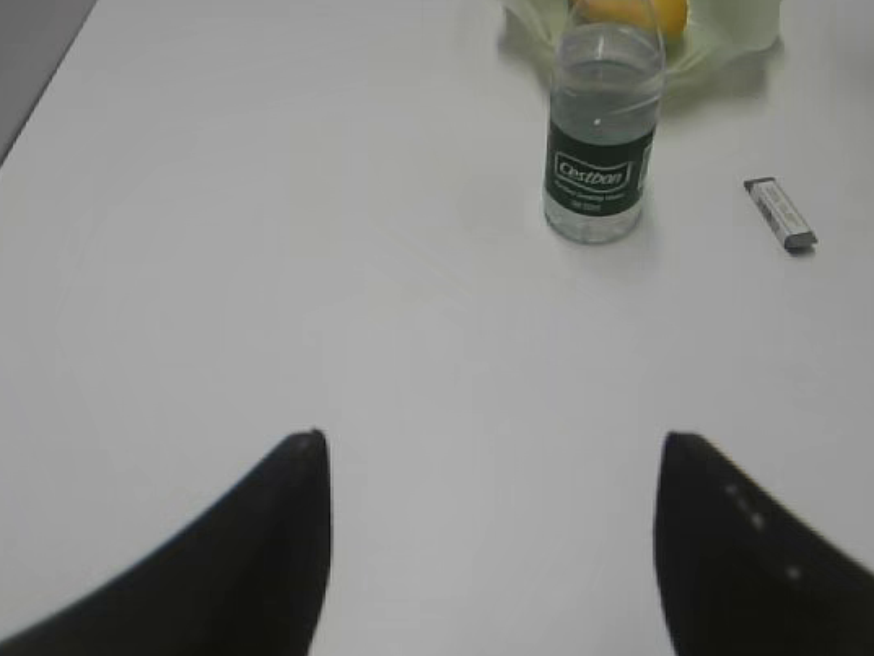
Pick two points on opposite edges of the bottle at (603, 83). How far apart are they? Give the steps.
Actual size ≈ 5.4 cm
Opposite edges: (554, 76), (660, 93)
Size in the image = √((660 − 554)² + (93 − 76)²) = 107 px
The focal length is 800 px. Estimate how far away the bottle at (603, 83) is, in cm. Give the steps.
Distance = focal length × actual size ÷ size in the image = 800 × 5.4 ÷ 107 = 40.4 cm
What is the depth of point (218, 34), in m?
0.622
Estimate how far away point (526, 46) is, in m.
0.611
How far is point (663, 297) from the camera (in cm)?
44.8
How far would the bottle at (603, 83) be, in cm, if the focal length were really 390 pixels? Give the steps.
Distance = focal length × actual size ÷ size in the image = 390 × 5.4 ÷ 107 = 19.7 cm
